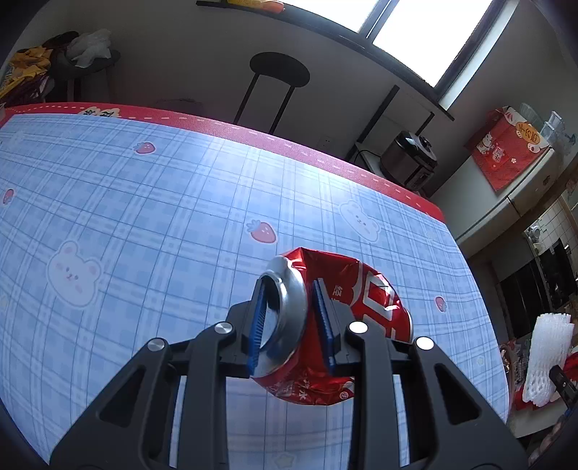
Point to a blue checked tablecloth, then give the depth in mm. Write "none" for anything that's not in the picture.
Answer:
(145, 217), 174 millimeters
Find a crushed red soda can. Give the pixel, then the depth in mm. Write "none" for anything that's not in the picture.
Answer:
(340, 274), 134 millimeters
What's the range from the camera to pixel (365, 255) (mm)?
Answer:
approx. 251 millimeters
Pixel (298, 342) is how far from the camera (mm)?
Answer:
approx. 90 millimeters
